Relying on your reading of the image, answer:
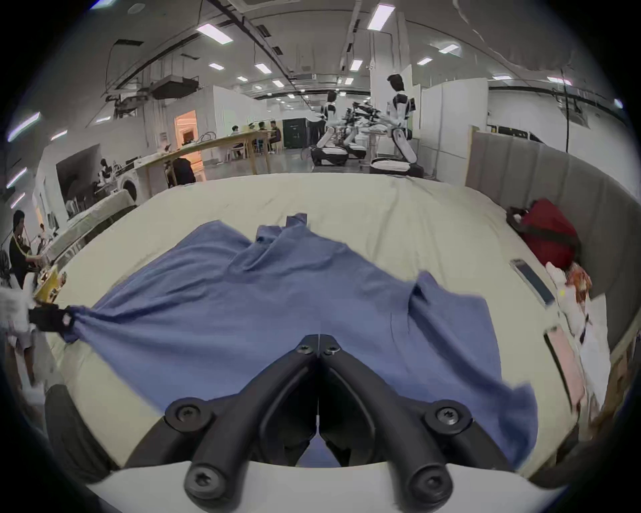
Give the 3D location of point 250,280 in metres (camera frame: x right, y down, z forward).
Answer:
(-0.101, 0.034, 0.261)

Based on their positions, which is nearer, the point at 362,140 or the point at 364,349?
the point at 364,349

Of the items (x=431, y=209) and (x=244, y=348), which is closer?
(x=244, y=348)

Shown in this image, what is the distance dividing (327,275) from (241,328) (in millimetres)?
136

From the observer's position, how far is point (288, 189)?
2.236ft

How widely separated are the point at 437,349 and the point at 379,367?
2.90 inches

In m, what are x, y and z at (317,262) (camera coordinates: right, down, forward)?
(-0.004, 0.008, 0.290)

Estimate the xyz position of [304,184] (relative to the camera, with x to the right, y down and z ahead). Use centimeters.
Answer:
(-6.5, -29.5, 73.2)

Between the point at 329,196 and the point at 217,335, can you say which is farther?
the point at 329,196

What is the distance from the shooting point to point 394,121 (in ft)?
5.632

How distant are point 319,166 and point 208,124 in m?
4.915

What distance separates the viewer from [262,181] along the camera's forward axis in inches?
32.42

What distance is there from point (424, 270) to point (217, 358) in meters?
0.321

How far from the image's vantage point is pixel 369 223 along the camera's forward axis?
1.392 feet

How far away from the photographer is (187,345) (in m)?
0.172

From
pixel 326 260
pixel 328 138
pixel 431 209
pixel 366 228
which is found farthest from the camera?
pixel 328 138

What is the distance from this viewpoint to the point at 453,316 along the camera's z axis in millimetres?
197

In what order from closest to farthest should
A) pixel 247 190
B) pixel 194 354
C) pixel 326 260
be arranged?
pixel 194 354
pixel 326 260
pixel 247 190

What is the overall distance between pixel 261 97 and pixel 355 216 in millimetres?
8243

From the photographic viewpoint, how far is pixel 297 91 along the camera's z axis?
17.481ft

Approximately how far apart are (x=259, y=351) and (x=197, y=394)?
0.284ft

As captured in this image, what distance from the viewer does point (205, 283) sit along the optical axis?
254 millimetres

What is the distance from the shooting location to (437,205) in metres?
0.538
